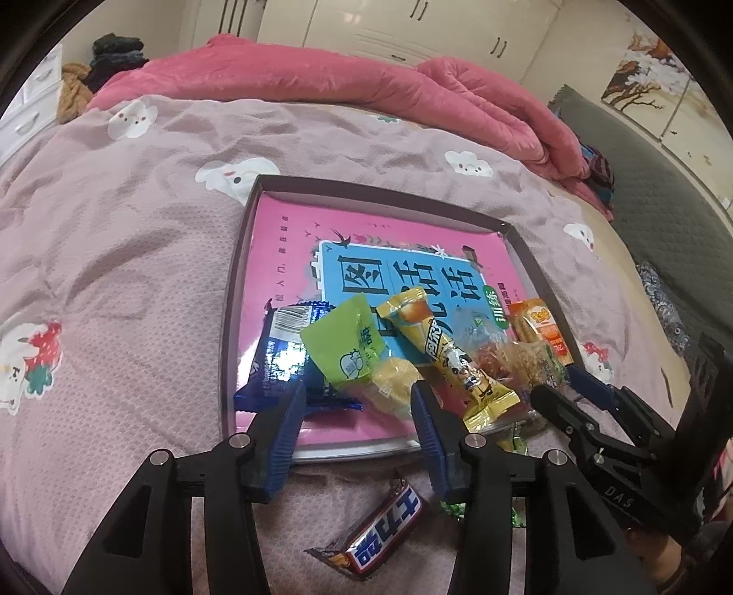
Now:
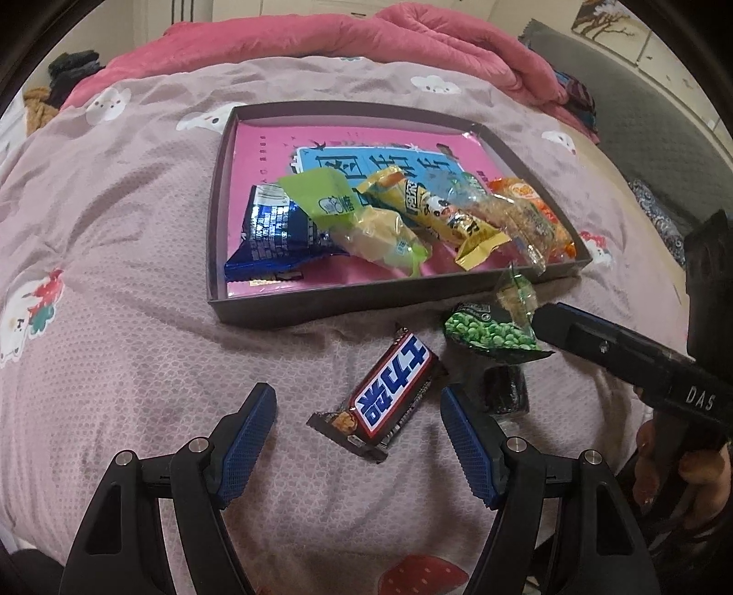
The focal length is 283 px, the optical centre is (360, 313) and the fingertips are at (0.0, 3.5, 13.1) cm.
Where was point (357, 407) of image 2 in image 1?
[351, 550]
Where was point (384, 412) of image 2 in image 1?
[374, 556]
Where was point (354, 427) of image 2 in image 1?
[347, 565]
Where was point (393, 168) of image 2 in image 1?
[418, 290]
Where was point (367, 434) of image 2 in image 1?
[357, 571]
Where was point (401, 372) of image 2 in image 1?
[393, 523]
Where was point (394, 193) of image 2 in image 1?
[416, 332]
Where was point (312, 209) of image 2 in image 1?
[333, 374]
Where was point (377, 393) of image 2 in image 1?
[370, 541]
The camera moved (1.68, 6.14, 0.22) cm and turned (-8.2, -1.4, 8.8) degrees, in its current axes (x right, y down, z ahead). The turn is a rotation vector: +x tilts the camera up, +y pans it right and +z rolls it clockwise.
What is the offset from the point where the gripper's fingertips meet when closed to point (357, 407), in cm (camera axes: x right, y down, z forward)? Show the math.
Match in image 1: (351, 550)
Lens distortion: too large to triangulate
Estimated depth ≈ 11.8 cm
Right of the camera ≈ -0.1 cm
Down from the camera ≈ 4.1 cm
Offset = (right, down, depth) − fingertips = (-0.1, 4.1, 11.8) − (0.0, 3.5, 13.1) = (-0.1, 0.6, -1.3) cm
Between the fingers? yes
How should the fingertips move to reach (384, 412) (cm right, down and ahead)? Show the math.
Match in image 1: (374, 556)
Lens distortion: too large to triangulate
Estimated depth ≈ 11.8 cm
Right of the camera ≈ 1.0 cm
Down from the camera ≈ 4.3 cm
Offset = (right, down, depth) − fingertips = (1.0, 4.3, 11.8) − (0.0, 3.5, 13.1) = (1.0, 0.8, -1.3) cm
Between the fingers? yes
